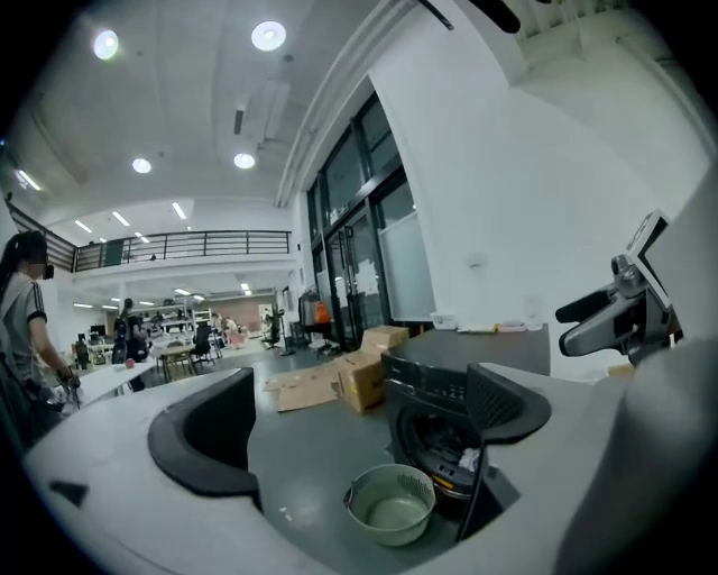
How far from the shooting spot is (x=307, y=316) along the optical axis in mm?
3537

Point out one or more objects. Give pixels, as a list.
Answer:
- clothes (470, 458)

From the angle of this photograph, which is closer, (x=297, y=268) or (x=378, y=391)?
(x=378, y=391)

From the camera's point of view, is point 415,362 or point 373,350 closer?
point 415,362

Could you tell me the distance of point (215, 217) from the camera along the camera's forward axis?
373.0 cm

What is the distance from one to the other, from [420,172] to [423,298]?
1266mm

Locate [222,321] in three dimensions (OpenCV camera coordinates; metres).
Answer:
(-5.141, 1.267, 5.035)

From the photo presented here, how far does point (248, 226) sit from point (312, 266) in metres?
2.393

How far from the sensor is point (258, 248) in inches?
171.12

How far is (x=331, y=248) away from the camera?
350.5cm

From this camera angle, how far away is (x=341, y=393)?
168.4 cm

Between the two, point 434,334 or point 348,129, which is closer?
point 434,334

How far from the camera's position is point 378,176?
6.631ft

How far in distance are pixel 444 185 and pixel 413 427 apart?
1.558 meters

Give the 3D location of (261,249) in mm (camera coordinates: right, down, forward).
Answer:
(-2986, -1071, 4438)

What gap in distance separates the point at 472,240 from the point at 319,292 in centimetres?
361.2

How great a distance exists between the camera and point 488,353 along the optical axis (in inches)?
18.10

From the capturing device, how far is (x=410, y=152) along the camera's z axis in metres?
1.327
